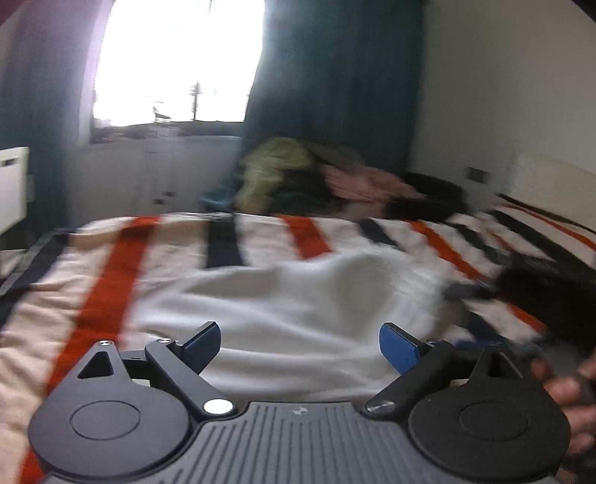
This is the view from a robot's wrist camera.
[request] The small wall switch at pixel (x=476, y=175) or the surface at (x=419, y=128): which one is farther away from the camera?
[reply] Of the small wall switch at pixel (x=476, y=175) and the surface at (x=419, y=128), the one sitting further away is the surface at (x=419, y=128).
[request] Depth-wise, the striped bedspread at pixel (x=111, y=268) or the low white cabinet at pixel (x=156, y=178): which comes first?
[reply] Looking at the striped bedspread at pixel (x=111, y=268) and the low white cabinet at pixel (x=156, y=178), the camera sits closer to the striped bedspread.
[request] Has the surface at (x=494, y=168) got more than 2.1 ft of space between it and the camera? True or false?
[reply] True.
[request] Work out how far the surface at (x=240, y=114) is from the camera's viewpoint.
[reply] Seen from the camera, the surface at (x=240, y=114) lies at a depth of 5.0 ft.
[request] i need the depth for the plain pale wall at pixel (x=503, y=93)
[reply] Measured from the camera, the plain pale wall at pixel (x=503, y=93) is 3.8 ft away.
[request] What's the depth to the surface at (x=289, y=182)?
[reply] The camera's distance to the surface at (x=289, y=182) comes out to 4.5 ft.
[request] Tell me if the surface at (x=236, y=126) is farther away than the surface at (x=527, y=332). True or false?
[reply] True.
[request] Could you estimate how far the surface at (x=222, y=131) is from the camera?
[reply] The estimated depth of the surface at (x=222, y=131) from the camera is 5.3 ft.
